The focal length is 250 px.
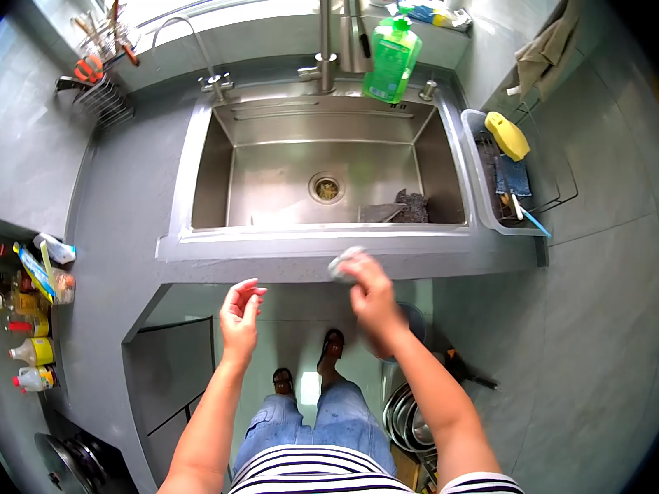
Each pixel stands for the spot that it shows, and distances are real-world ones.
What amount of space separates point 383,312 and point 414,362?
100 mm

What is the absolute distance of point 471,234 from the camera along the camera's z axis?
53.4 centimetres

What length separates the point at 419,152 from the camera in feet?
2.623

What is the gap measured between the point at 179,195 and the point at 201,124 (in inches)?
8.19

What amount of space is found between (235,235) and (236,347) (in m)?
0.241

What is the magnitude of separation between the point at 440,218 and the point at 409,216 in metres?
0.118

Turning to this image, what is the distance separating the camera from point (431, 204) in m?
0.755

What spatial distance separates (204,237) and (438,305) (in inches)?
44.10

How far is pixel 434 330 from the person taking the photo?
1221 millimetres

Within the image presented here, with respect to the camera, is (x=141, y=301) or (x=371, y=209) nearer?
(x=141, y=301)

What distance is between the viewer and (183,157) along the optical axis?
1.744 ft

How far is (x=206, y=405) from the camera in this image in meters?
0.301

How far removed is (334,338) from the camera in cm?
117.9

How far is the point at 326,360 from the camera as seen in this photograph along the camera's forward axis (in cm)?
114.9

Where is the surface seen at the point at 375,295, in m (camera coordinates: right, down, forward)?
(0.075, 0.079, 0.406)

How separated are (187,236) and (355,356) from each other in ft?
3.387

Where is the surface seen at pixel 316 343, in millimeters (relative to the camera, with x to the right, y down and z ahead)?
(-68, 525, 1309)

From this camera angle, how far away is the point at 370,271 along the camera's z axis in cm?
42.2

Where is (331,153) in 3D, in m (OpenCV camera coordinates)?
(0.013, -0.487, 1.267)
